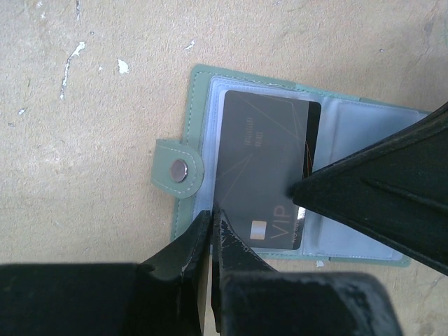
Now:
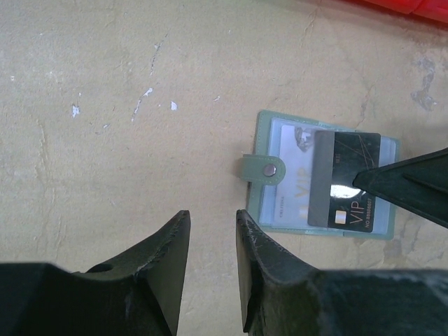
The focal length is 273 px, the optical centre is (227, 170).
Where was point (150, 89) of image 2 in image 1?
[82, 45]
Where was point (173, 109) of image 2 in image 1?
[122, 72]
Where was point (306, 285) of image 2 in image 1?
on the gripper
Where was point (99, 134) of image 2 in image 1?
[14, 125]
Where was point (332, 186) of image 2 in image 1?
moved
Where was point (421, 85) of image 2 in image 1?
out of view
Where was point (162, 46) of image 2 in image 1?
out of view
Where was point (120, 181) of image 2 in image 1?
[60, 191]
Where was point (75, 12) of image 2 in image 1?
out of view
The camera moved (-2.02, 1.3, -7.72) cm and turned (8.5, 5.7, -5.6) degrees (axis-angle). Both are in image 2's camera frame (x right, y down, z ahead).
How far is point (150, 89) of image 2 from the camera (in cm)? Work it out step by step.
Same point in image 1: (82, 45)
Lens distortion: small
With the camera's turn undone = (82, 45) rotated by (-8.5, -5.7, 5.6) degrees = (67, 71)
Disparity in x = 67 - 150 = -83 px
Pixels from centre = 67 - 227 = -160 px
Depth = (focal length * move right - pixels from centre * move ahead) / disparity = (273 * (-2.02) - (-160) * (-7.72)) / (-83) = (-551.46 - 1235.2) / (-83) = -1786.66 / (-83) = 21.5 cm
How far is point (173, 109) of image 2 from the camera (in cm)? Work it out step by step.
Same point in image 1: (122, 72)
Lens distortion: small
With the camera's turn undone = (122, 72) rotated by (-8.5, -5.7, 5.6) degrees = (103, 102)
Disparity in x = 103 - 173 = -70 px
Pixels from centre = 103 - 227 = -124 px
Depth = (focal length * move right - pixels from centre * move ahead) / disparity = (273 * (-2.02) - (-124) * (-7.72)) / (-70) = (-551.46 - 957.28) / (-70) = -1508.74 / (-70) = 21.6 cm
